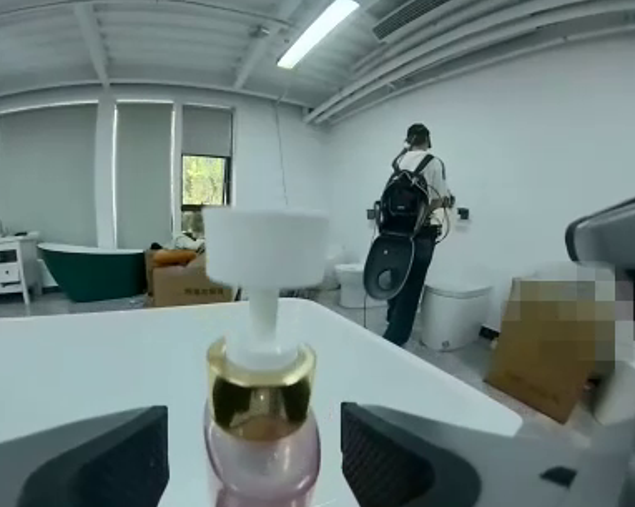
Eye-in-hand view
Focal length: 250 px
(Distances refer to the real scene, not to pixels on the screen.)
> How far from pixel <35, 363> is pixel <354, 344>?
0.74 metres
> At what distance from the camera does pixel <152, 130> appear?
2.66 metres
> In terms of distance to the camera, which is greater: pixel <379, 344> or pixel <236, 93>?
Pixel <236, 93>
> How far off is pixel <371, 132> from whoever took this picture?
3.24 metres
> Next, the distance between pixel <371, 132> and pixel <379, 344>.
3.26 metres
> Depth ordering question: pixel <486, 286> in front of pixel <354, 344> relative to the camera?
No
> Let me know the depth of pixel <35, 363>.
0.27 metres
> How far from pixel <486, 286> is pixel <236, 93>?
3.70 metres
